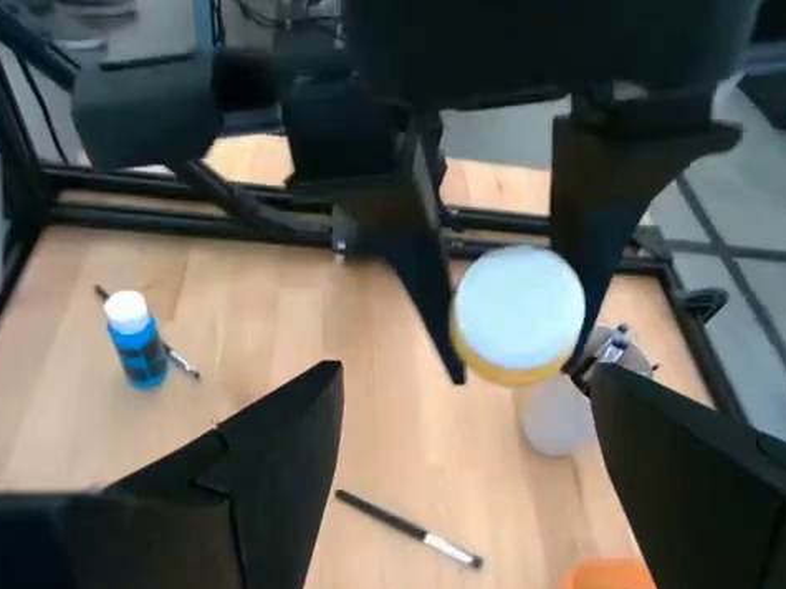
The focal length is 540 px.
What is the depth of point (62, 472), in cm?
40.9
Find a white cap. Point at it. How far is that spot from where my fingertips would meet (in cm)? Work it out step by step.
Where the fingertips would meet: pixel (474, 385), depth ≈ 10.9 cm
White cap: pixel (124, 308), depth ≈ 39.7 cm
Ahead = object depth − fingertip depth = 39.7 − 10.9 = 28.8 cm
Right of the fingertips ≈ -23.1 cm
Down from the fingertips ≈ -0.7 cm
Distance = √(ahead² + right² + down²) = √(28.8² + (-23.1)² + (-0.7)²) = 36.9 cm
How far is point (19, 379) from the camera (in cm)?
44.5
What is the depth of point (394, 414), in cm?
50.2
